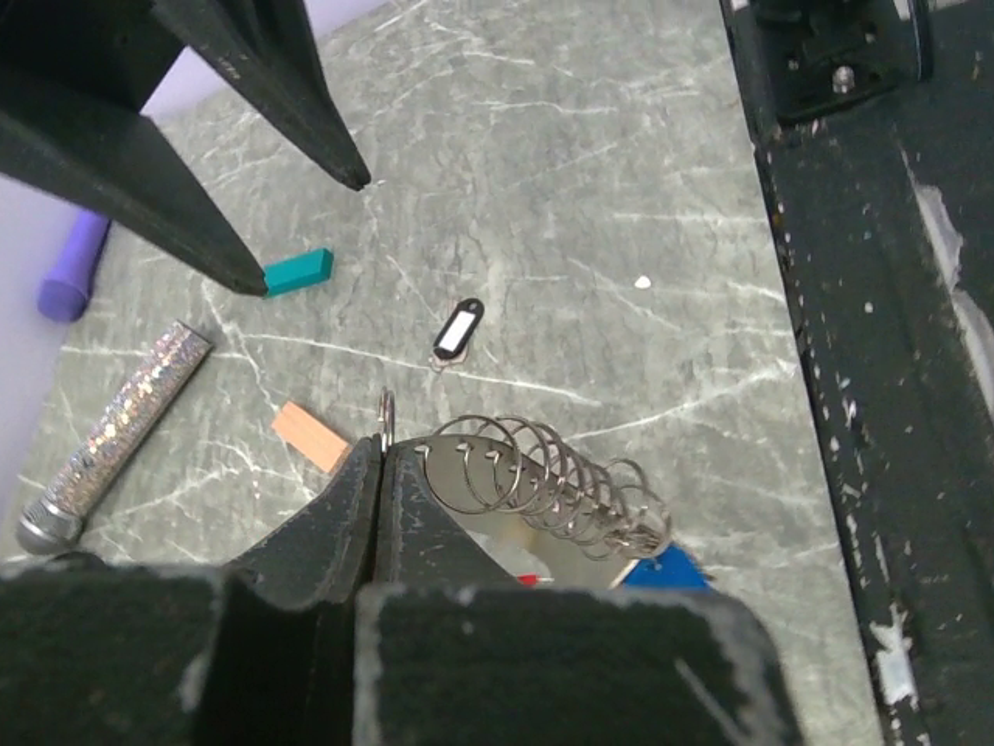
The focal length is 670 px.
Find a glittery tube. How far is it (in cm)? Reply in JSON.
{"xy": [53, 519], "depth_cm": 56.0}
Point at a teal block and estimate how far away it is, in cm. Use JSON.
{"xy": [295, 272], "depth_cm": 56.6}
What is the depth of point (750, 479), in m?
0.328
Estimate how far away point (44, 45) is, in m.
0.177
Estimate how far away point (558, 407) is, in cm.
39.9
